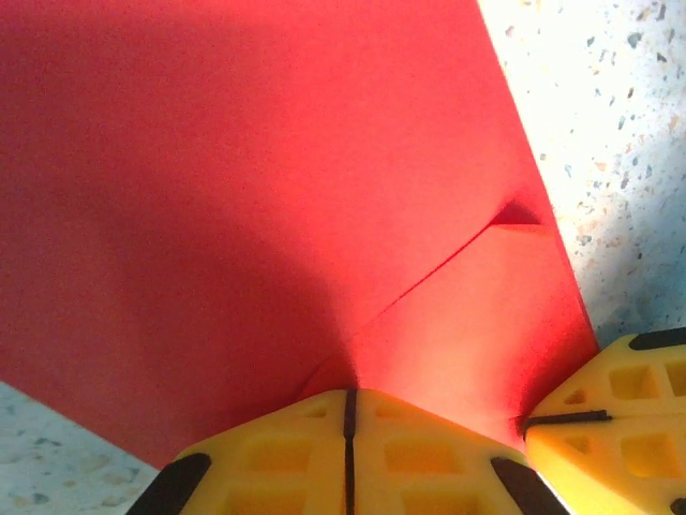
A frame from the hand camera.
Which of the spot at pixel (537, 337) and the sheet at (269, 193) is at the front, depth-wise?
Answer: the sheet at (269, 193)
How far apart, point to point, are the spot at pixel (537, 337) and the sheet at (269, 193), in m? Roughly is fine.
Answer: roughly 0.08 metres
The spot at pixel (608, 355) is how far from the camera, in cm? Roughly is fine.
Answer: roughly 12 centimetres
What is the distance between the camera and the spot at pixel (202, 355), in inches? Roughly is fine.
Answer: roughly 3 inches
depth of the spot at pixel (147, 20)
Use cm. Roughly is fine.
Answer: roughly 6 centimetres
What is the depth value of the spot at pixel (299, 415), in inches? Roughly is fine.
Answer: roughly 3 inches
